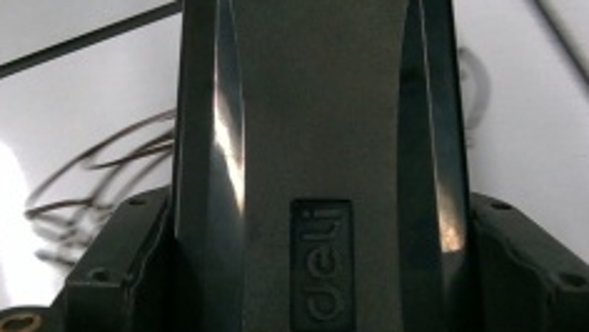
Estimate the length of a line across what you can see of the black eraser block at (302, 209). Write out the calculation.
True size ≈ 4.3 cm
Edges: (173, 209), (465, 209)
Size in pixels = 465 − 173 = 292 px
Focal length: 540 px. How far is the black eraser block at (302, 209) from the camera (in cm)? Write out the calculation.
Depth = focal length × true size / size in pixels = 540 × 4.3 / 292 = 8.0 cm
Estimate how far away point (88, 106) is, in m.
0.13
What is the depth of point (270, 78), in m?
0.09
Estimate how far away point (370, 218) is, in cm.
7.9
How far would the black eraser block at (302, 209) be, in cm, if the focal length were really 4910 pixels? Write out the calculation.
Depth = focal length × true size / size in pixels = 4910 × 4.3 / 292 = 72.3 cm
